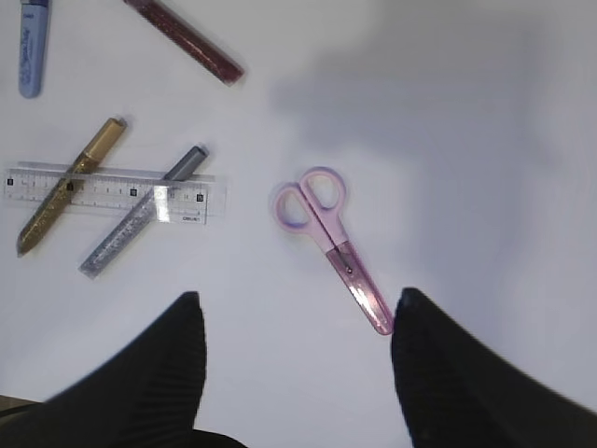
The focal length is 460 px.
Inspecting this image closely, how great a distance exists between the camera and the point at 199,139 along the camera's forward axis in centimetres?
33.3

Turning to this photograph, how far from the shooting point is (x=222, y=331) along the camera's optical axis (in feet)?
1.114

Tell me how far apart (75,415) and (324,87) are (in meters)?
0.276

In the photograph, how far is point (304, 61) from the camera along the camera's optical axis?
316mm

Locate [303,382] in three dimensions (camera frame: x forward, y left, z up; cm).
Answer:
(33.1, -0.2, -12.6)

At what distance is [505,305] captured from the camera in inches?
11.90

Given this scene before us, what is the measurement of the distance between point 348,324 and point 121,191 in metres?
0.189

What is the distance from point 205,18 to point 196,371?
0.924 feet

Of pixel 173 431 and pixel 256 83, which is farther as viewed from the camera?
pixel 256 83

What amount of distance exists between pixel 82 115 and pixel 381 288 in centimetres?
25.6

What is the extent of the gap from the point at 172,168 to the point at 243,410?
0.186 metres

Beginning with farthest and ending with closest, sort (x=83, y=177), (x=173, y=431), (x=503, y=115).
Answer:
(x=83, y=177) → (x=503, y=115) → (x=173, y=431)

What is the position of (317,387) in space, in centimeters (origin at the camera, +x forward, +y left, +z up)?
(32.9, -1.2, -13.0)

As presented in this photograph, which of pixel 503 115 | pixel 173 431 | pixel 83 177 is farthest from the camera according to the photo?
pixel 83 177

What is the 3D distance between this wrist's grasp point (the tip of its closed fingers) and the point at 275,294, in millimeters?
213

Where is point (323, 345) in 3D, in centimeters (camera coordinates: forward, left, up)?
(32.6, -1.6, -9.9)

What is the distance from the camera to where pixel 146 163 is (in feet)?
1.121

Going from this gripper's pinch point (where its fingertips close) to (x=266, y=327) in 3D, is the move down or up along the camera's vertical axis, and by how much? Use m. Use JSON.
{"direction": "down", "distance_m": 0.062}

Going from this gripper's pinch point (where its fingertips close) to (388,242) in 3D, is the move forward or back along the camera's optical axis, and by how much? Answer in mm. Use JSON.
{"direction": "forward", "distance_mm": 192}

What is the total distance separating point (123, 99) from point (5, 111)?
0.332 feet

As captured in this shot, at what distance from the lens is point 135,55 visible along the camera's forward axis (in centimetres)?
33.8

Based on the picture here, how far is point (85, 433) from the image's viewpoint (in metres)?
0.063

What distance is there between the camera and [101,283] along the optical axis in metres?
0.355

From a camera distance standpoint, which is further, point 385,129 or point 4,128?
point 4,128

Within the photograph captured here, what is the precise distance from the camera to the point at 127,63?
340mm

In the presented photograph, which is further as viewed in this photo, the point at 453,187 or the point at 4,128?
the point at 4,128

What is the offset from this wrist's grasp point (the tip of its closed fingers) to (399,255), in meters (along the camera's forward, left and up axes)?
(0.191, -0.069, -0.008)
